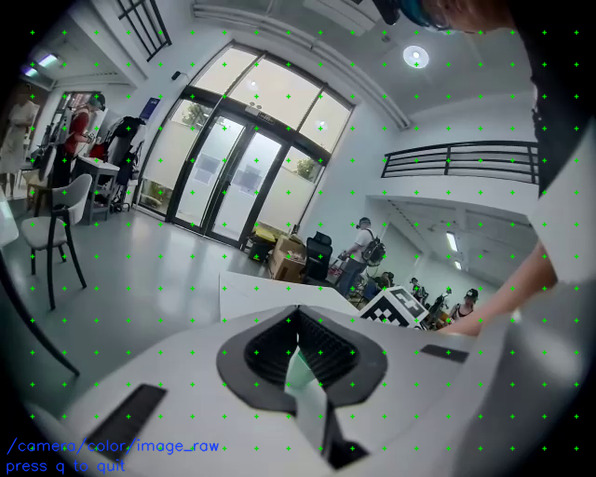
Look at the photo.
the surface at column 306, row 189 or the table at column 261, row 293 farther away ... surface at column 306, row 189
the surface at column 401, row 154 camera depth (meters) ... 2.62
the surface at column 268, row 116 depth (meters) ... 2.26
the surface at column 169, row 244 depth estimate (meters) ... 1.68
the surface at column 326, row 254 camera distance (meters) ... 2.22
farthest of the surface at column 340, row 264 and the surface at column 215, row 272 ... surface at column 340, row 264
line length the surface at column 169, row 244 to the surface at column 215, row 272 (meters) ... 0.88
